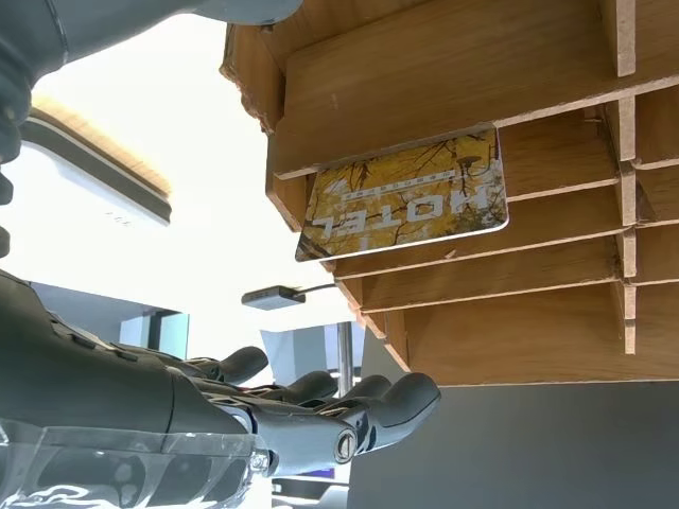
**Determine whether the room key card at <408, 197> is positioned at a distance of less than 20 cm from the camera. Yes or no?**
Yes

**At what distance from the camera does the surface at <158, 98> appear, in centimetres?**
Approximately 24.5 cm

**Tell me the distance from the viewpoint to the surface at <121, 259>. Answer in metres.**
Approximately 0.473 m

